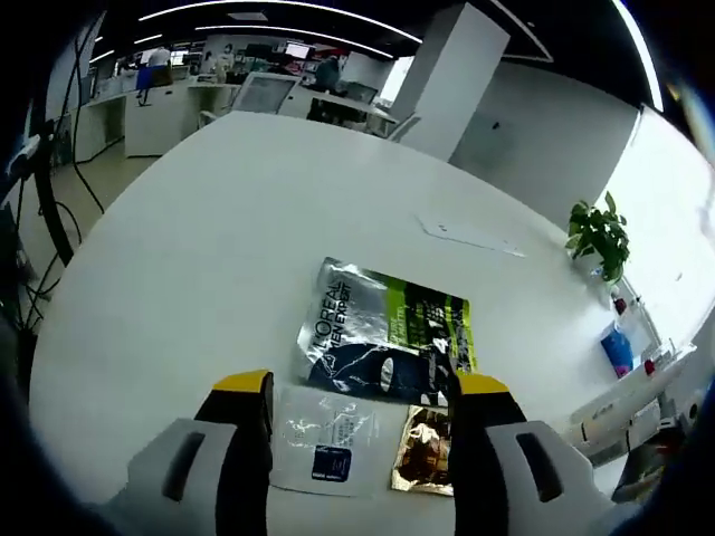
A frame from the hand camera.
[request] Need depth of the thin white sheet @ (470, 236) from the camera.
1. 709 mm
2. 394 mm
[reply] 2.
[request] From the camera, how far is the white bench @ (200, 223)?
1. 381 mm
2. 725 mm
3. 200 mm
[reply] 3.
[request] Estimate the distance that separates the dark label @ (331, 465) and the thin white sheet @ (470, 236).
1. 402 mm
2. 212 mm
[reply] 1.
[request] Determine the distance from the white bench @ (200, 223) to the spot at pixel (532, 241).
1. 773 mm
2. 285 mm
3. 470 mm
[reply] 1.
